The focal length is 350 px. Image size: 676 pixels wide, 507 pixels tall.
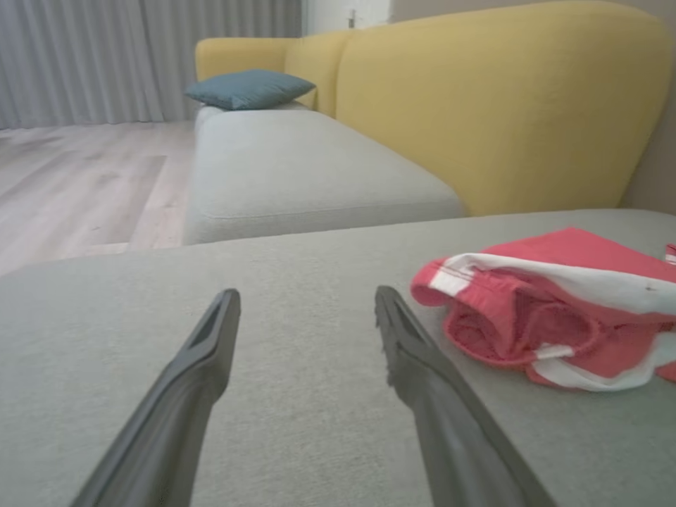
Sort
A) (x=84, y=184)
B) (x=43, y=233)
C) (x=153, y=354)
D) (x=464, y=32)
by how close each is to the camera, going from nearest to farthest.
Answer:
(x=153, y=354)
(x=464, y=32)
(x=43, y=233)
(x=84, y=184)

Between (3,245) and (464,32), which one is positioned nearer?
(464,32)

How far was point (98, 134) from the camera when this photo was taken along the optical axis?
2.689 m

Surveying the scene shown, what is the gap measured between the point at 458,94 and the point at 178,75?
10.698ft

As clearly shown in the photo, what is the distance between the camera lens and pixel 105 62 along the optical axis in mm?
2907

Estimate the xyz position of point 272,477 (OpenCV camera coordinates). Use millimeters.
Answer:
(-36, 125, 182)

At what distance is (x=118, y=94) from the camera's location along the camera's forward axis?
3.048 meters

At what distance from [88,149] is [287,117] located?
1803 mm

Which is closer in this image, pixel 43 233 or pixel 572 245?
pixel 572 245

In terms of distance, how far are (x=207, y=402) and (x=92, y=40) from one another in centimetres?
393.4

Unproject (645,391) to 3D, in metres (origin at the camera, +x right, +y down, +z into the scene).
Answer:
(0.218, 0.098, 0.251)

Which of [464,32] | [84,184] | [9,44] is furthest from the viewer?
[9,44]

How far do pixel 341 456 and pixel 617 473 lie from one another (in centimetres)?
16.1

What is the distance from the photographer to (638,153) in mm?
716

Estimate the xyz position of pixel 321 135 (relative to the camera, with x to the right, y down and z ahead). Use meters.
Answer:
(-0.051, -0.354, 1.048)

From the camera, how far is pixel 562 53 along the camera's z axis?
0.591 meters

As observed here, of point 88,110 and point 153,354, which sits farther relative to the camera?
point 88,110

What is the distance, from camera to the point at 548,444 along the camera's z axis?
21.2 centimetres

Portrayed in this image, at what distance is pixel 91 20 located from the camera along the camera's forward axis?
273.8 cm

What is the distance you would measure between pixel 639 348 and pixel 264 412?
0.868ft

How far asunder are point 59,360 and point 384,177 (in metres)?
0.622

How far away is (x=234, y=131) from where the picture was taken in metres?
1.060

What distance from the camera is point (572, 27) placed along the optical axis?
0.584 m
